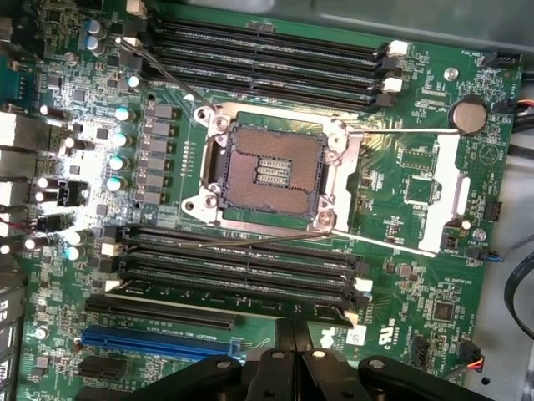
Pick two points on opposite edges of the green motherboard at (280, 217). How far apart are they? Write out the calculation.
True size ≈ 25.6 cm
Edges: (85, 200), (491, 237)
Apparent size = √((491 - 85)² + (237 - 200)²) = 408 px
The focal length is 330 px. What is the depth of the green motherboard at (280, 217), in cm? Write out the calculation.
Depth = focal length × true size / apparent size = 330 × 25.6 / 408 = 20.7 cm
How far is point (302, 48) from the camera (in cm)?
19.5
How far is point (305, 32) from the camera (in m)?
0.196
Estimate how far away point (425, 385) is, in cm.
8.7
